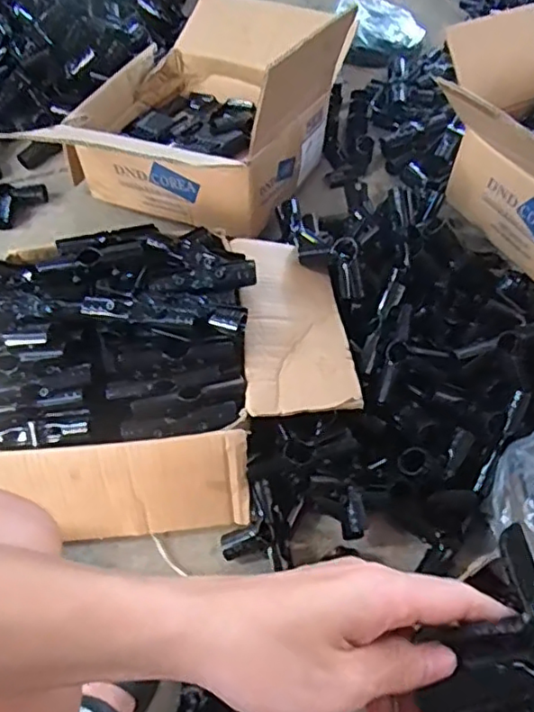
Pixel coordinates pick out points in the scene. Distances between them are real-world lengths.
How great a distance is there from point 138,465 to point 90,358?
134 mm

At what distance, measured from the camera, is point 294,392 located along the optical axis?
27.70 inches

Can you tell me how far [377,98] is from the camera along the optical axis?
1.12 meters

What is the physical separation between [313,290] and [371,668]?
23.01 inches

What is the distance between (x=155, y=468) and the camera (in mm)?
687

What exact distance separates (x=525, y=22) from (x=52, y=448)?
92.9cm

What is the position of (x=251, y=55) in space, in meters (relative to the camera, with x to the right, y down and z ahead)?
(-0.029, -0.574, 1.136)

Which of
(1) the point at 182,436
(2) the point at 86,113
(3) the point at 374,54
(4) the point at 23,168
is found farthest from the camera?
(3) the point at 374,54

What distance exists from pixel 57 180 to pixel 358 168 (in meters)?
0.54

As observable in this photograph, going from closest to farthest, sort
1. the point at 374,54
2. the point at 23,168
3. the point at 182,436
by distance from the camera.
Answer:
1. the point at 182,436
2. the point at 23,168
3. the point at 374,54

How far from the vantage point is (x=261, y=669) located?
24.5 centimetres

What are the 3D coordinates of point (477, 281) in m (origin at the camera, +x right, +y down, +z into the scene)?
(0.285, -0.101, 0.806)

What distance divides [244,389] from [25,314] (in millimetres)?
265

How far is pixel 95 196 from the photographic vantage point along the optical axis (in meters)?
0.99

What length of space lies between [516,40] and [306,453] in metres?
0.72

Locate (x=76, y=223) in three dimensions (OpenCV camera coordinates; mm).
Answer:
(-316, -220, 991)

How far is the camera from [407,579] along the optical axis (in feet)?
0.89

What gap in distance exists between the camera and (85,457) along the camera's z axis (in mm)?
662

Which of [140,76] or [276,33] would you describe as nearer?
[140,76]

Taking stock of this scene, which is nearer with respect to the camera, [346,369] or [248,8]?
[346,369]

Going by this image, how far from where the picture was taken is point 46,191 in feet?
3.38

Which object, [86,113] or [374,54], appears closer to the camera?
[86,113]

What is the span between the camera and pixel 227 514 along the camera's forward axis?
2.353 feet
